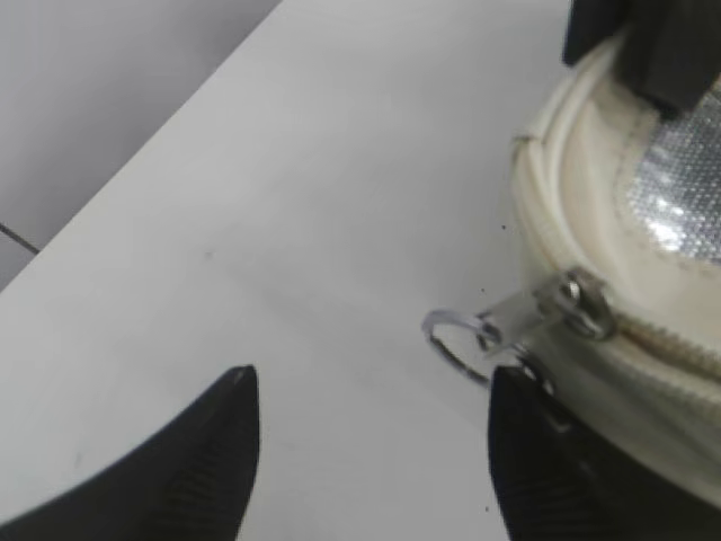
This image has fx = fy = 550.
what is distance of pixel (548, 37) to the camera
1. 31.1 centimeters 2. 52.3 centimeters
1
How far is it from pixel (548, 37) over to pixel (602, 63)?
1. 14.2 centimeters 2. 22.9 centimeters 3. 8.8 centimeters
2
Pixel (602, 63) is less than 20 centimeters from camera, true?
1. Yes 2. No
1
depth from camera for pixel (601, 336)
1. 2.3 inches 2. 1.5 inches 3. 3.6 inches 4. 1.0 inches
3
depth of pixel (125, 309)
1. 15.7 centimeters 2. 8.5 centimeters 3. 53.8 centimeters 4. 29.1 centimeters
4
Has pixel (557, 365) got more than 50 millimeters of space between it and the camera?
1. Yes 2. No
1
